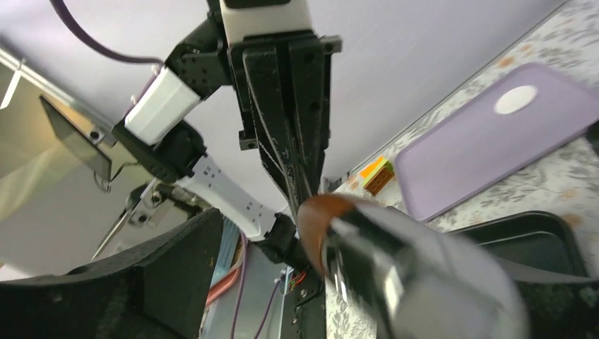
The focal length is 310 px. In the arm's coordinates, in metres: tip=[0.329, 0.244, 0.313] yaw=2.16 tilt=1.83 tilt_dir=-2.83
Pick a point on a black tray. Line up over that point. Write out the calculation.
Black tray: at (529, 236)
Where the gripper would land: below the picture
Error right in the picture ≈ 0.079 m
Error up in the picture ≈ 0.164 m
Picture right, in the arm's axes = (cos(yaw), sin(yaw)) = (cos(2.16), sin(2.16)) = (-0.556, 0.831)
Picture up, in the arm's axes = (-sin(yaw), cos(yaw)) = (-0.831, -0.556)
Move = error right × picture right + error up × picture up = 0.079 × (-0.556, 0.831) + 0.164 × (-0.831, -0.556) = (-0.180, -0.026) m
Goal = tip + move = (0.329, 0.244) + (-0.180, -0.026) = (0.149, 0.218) m
Distance to move = √((-0.180)² + (-0.026)²) = 0.182 m
Already lined up (within 0.02 m)? 0.182 ≥ 0.02, so no
